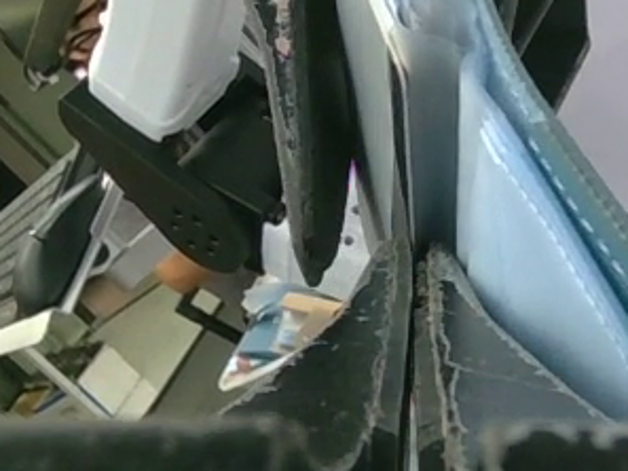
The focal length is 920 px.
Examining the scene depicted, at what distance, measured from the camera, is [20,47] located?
2.802ft

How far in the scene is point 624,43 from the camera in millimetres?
665

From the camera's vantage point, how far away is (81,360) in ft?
16.834

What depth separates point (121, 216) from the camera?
2.077 ft

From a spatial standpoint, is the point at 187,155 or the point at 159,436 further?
the point at 187,155

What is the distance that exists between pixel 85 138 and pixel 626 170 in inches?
17.69

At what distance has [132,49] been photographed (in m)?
0.426

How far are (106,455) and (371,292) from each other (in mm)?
82

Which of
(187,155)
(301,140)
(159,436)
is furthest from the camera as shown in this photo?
(187,155)

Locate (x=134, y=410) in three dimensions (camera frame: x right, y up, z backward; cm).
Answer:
(-89.1, -87.8, -488.0)

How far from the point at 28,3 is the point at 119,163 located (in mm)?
323

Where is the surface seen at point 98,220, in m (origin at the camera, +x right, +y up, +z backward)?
(-0.140, 0.011, -0.626)

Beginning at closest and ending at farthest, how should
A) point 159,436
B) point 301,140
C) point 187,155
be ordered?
point 159,436 → point 301,140 → point 187,155

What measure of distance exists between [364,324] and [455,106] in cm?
4.5

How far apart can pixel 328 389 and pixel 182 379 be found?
4795 mm

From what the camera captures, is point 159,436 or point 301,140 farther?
point 301,140

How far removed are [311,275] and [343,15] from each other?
49 millimetres

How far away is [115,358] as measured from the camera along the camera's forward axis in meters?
5.083

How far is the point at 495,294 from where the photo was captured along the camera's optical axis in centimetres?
13.1

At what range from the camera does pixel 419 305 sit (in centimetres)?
11.5

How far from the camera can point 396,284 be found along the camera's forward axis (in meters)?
0.120

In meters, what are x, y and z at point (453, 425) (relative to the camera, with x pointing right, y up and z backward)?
(0.012, -0.016, -0.076)
